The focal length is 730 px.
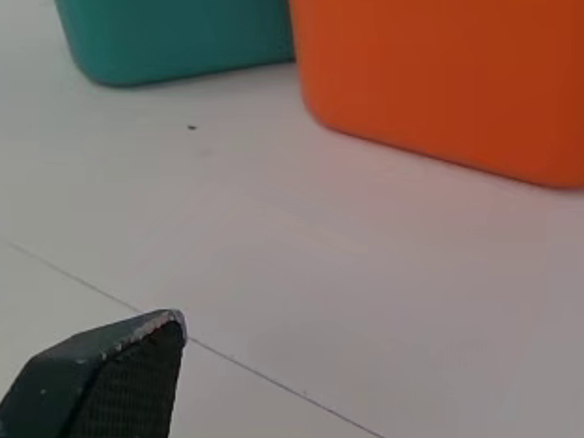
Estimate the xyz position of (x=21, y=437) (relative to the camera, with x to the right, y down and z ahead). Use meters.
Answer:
(-0.024, 0.019, 0.065)

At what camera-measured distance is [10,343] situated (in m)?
0.353

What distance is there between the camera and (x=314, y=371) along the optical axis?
0.325 metres

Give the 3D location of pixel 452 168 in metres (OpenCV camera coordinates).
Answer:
(0.102, -0.032, 0.462)

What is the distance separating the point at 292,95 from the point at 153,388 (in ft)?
1.559

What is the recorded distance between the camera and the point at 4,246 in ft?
1.363

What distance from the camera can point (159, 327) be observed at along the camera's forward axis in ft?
0.311

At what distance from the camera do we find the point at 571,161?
421 mm

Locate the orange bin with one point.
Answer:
[489,12]

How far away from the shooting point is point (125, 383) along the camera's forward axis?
8.0cm

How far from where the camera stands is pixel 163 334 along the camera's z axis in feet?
0.311

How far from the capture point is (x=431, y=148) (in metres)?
0.464

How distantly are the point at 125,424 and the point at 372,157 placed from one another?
40.9cm
